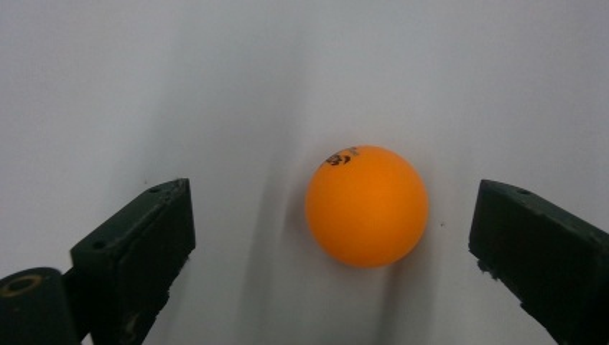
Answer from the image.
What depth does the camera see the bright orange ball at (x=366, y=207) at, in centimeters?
Around 9.2 centimeters.

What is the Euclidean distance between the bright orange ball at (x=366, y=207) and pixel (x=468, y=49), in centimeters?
Around 9.3 centimeters.

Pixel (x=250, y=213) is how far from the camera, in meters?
Around 0.134 meters.

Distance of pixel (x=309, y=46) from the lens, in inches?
Around 5.7 inches.

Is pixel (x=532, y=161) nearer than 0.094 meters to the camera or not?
No.

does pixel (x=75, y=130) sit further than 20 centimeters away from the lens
No.

